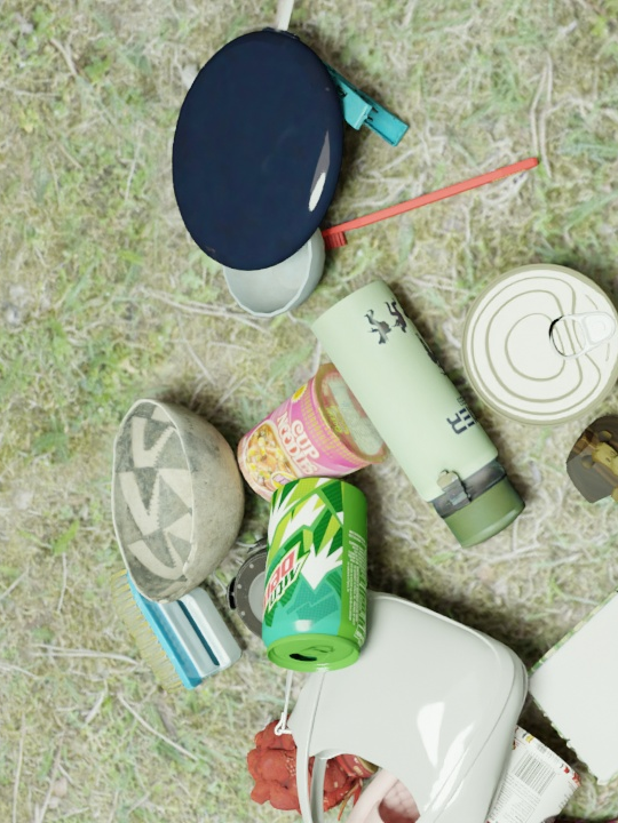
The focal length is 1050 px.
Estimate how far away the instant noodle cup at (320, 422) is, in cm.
91.0
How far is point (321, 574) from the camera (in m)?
0.823
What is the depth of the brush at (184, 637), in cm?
98.6
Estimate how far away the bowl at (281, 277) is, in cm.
90.8
